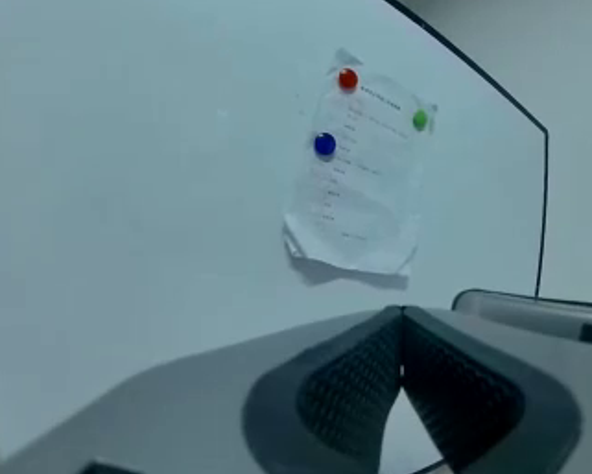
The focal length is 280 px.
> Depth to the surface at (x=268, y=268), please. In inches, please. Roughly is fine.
14 inches
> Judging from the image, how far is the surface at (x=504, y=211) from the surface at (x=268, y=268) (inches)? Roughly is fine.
20 inches
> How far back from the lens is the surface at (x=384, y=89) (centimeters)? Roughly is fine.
37 centimeters
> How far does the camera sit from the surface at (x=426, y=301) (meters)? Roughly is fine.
0.44 meters
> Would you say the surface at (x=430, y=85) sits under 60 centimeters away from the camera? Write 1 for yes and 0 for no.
1
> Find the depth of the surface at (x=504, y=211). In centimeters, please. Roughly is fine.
50 centimeters
